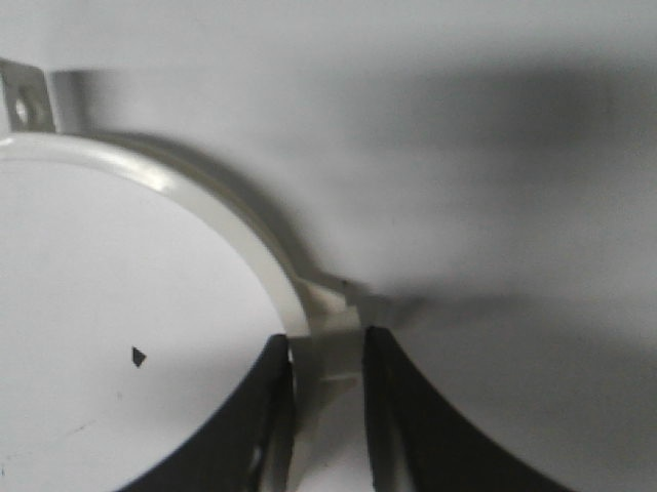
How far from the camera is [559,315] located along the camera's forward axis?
14.0cm

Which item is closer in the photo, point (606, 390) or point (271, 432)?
point (271, 432)

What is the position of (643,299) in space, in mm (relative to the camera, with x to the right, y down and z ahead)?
(87, 18, 139)

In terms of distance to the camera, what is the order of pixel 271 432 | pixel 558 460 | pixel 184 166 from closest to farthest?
pixel 271 432 < pixel 184 166 < pixel 558 460

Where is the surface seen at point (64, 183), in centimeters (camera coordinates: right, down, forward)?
(-6.8, -1.3, 13.3)

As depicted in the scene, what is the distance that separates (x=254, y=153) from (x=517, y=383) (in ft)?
0.318

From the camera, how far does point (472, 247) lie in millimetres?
137

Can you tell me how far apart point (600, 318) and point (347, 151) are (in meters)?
0.083

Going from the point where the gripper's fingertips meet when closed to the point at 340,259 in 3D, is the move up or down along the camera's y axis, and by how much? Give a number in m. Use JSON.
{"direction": "up", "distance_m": 0.025}

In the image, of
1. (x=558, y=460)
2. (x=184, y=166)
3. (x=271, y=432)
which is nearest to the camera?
(x=271, y=432)

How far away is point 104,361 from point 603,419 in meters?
0.142

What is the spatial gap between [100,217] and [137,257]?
14 millimetres

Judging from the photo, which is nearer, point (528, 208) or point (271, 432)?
point (271, 432)

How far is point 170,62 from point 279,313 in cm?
6.9

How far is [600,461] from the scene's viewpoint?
147 millimetres

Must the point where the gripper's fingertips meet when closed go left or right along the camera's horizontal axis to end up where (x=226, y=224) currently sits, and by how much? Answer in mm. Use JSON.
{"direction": "left", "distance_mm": 25}

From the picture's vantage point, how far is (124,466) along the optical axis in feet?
0.481

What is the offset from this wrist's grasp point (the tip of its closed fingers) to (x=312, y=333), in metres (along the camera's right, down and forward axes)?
(-0.006, -0.009, 0.001)

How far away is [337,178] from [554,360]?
0.079m

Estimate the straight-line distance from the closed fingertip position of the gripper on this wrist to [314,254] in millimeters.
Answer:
33

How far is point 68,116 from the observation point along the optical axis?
130mm

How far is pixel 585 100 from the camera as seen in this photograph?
0.428 ft

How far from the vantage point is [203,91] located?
0.129 meters

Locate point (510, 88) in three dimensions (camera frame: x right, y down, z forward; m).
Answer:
(0.047, -0.037, 0.130)

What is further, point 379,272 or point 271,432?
point 379,272

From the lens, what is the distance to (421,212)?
0.443 feet

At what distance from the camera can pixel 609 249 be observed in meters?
0.137
